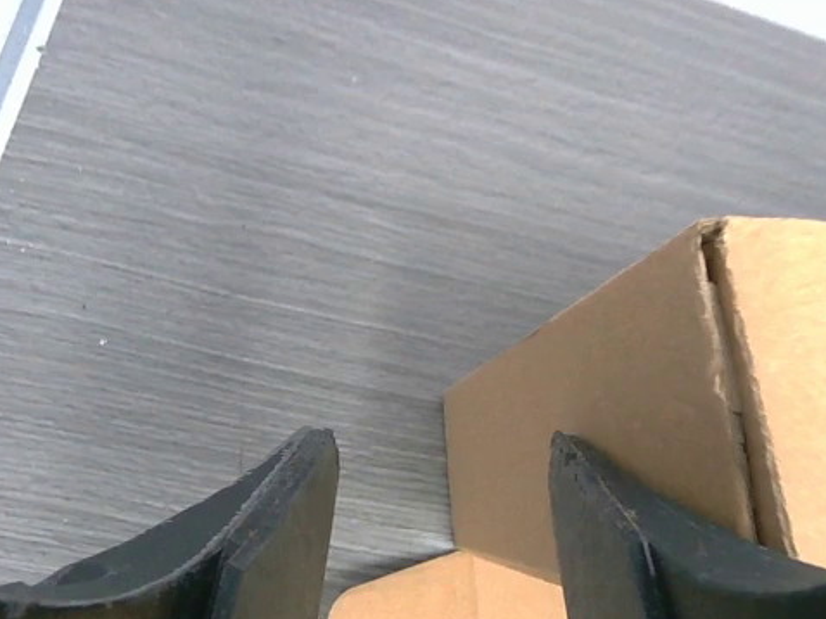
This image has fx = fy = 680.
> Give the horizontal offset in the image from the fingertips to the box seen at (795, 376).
2.1in to the right
